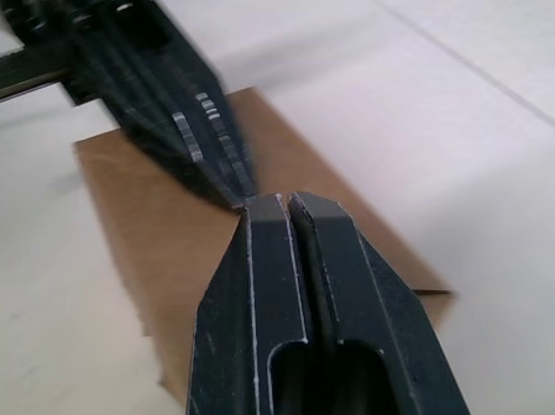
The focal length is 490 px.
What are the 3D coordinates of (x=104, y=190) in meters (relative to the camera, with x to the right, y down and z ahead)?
(-0.050, -0.005, 0.136)

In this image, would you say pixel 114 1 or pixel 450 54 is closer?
pixel 114 1

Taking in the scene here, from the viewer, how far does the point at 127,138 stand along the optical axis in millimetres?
148

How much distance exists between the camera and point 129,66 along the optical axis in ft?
0.438

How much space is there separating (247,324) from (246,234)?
17 millimetres

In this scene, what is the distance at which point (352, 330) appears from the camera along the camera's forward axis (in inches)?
2.41

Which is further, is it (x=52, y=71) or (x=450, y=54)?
(x=450, y=54)

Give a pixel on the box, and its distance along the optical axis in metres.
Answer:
[155, 245], 0.126 metres

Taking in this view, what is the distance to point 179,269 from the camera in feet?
0.400

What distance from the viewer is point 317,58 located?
0.286 metres

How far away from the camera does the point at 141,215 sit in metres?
0.131

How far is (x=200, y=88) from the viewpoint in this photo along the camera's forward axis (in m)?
0.134

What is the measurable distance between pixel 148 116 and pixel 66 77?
0.155ft

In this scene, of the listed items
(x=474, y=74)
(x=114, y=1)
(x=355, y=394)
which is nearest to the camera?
(x=355, y=394)

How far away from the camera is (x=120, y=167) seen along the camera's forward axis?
0.465 ft

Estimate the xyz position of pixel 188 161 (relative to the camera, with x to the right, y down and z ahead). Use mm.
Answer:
(-23, -12, 124)

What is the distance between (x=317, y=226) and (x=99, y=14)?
0.101 m
